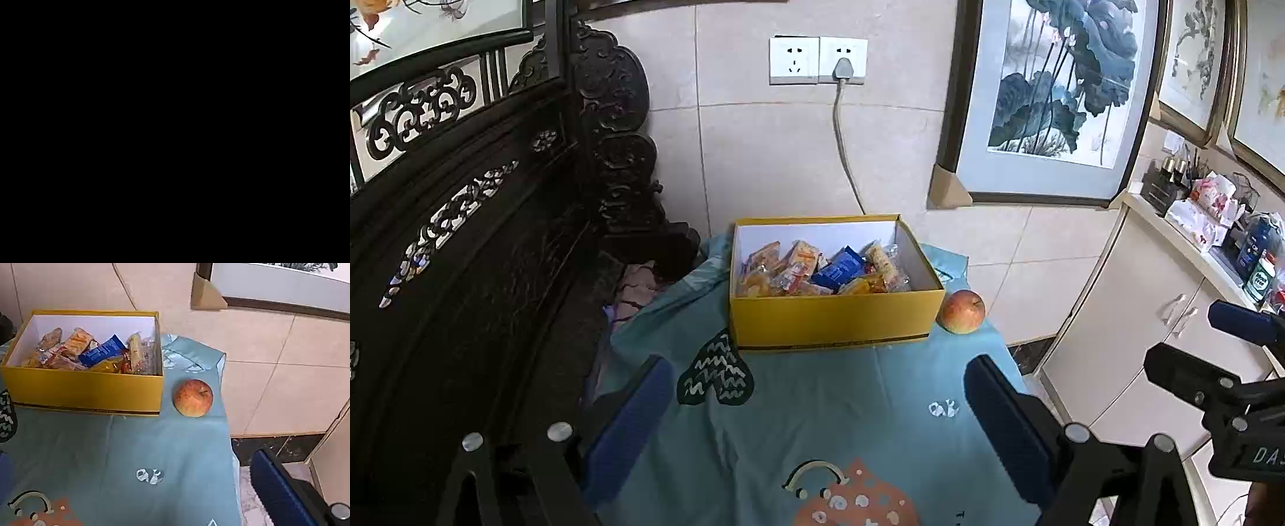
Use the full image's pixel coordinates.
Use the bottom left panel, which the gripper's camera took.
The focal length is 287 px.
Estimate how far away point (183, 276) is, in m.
0.678
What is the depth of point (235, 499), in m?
0.449
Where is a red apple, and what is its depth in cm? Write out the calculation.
Position in the image: (193, 397)
Opposite edges: (173, 398), (213, 398)
Span in the image = 213 - 173 = 40 px
Real span ~ 8.1 cm
Depth = focal length * real span / span in the image = 287 * 8.1 / 40 = 58.1 cm
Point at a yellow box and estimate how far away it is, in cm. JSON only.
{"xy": [85, 387], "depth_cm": 53.8}
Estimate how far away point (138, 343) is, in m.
0.660
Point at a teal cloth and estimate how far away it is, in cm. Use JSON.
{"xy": [113, 467], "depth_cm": 50.3}
